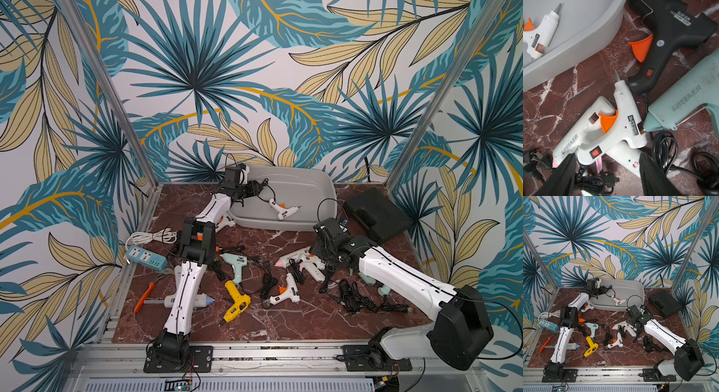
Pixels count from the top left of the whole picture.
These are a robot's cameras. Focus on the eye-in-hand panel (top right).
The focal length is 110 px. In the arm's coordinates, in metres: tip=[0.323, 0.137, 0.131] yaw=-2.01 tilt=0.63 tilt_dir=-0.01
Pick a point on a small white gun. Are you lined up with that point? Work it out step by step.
Small white gun: at (618, 129)
Going straight down, the gripper lands at: (621, 137)
Error right in the image ≈ -0.005 m
Error up in the image ≈ 0.012 m
Image right, in the arm's axes = (cos(yaw), sin(yaw)) = (cos(-2.01), sin(-2.01)) = (-0.425, -0.905)
Image up, in the arm's axes = (-sin(yaw), cos(yaw)) = (0.905, -0.425)
Move = error right × image right + error up × image up = -0.005 × (-0.425, -0.905) + 0.012 × (0.905, -0.425) = (0.013, -0.001) m
New position = tip + move = (0.323, 0.137) + (0.013, -0.001) = (0.336, 0.136) m
Distance to move = √(0.013² + (-0.001)²) = 0.013 m
Lined up (within 0.02 m)? 0.013 < 0.02, so yes
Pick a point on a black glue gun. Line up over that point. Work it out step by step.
Black glue gun: at (671, 34)
Going straight down, the gripper lands at: (621, 137)
Error right in the image ≈ 0.074 m
Error up in the image ≈ 0.143 m
Image right, in the arm's axes = (cos(yaw), sin(yaw)) = (cos(-2.01), sin(-2.01)) = (-0.425, -0.905)
Image up, in the arm's axes = (-sin(yaw), cos(yaw)) = (0.905, -0.425)
Move = error right × image right + error up × image up = 0.074 × (-0.425, -0.905) + 0.143 × (0.905, -0.425) = (0.098, -0.128) m
New position = tip + move = (0.323, 0.137) + (0.098, -0.128) = (0.421, 0.009) m
Distance to move = √(0.098² + (-0.128)²) = 0.161 m
Lined up already (within 0.02 m)? 0.161 ≥ 0.02, so no
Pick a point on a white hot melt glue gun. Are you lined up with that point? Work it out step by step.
White hot melt glue gun: at (532, 36)
Going straight down, the gripper lands at: (621, 137)
Error right in the image ≈ -0.198 m
Error up in the image ≈ 0.188 m
Image right, in the arm's axes = (cos(yaw), sin(yaw)) = (cos(-2.01), sin(-2.01)) = (-0.425, -0.905)
Image up, in the arm's axes = (-sin(yaw), cos(yaw)) = (0.905, -0.425)
Move = error right × image right + error up × image up = -0.198 × (-0.425, -0.905) + 0.188 × (0.905, -0.425) = (0.254, 0.099) m
New position = tip + move = (0.323, 0.137) + (0.254, 0.099) = (0.577, 0.236) m
Distance to move = √(0.254² + 0.099²) = 0.273 m
Lined up (within 0.02 m)? 0.273 ≥ 0.02, so no
